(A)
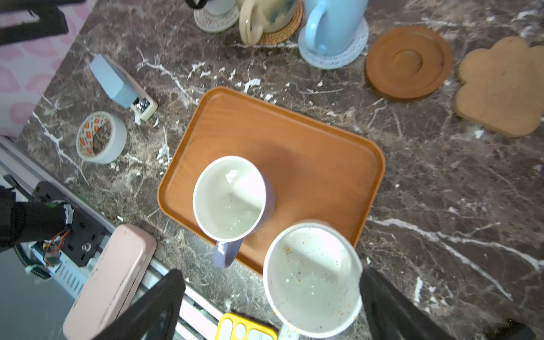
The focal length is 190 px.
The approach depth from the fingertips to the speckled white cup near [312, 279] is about 9.9 centimeters.
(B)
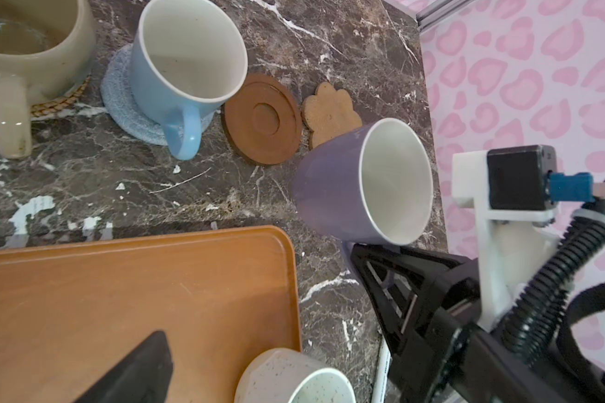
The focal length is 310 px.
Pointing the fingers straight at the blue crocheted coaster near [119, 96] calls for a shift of 18.2 centimeters to the left and 1.6 centimeters up.
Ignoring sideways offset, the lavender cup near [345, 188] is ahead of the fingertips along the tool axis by 12.8 centimeters.
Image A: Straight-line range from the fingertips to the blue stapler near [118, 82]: 37.9 centimeters.
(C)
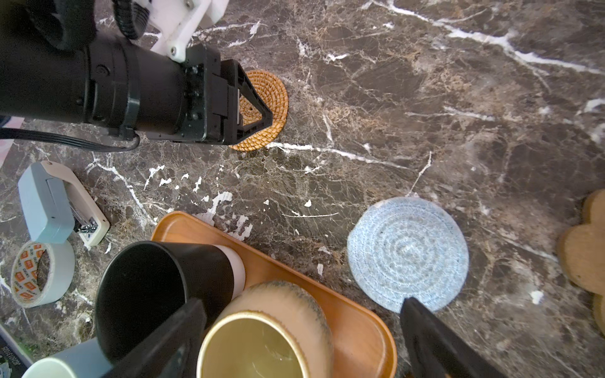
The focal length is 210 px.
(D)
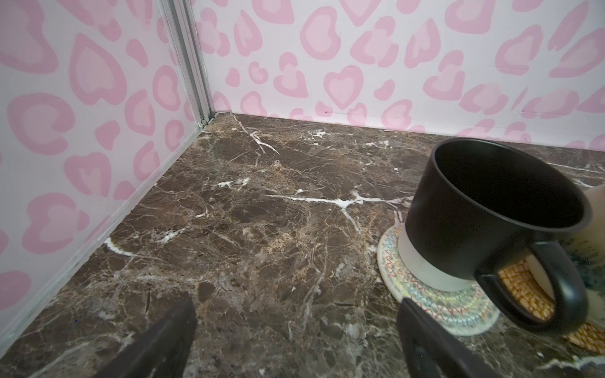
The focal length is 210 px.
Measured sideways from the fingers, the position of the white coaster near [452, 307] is 13.8 centimeters to the right.
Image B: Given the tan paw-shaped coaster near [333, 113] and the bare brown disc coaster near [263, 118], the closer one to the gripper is the bare brown disc coaster.
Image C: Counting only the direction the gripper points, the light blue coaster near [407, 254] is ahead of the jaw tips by 9.6 centimeters.
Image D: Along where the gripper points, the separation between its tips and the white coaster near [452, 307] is 5.8 centimeters.
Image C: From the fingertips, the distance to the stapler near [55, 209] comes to 36.6 centimeters.
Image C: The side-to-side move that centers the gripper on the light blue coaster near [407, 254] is 10.6 centimeters to the right.
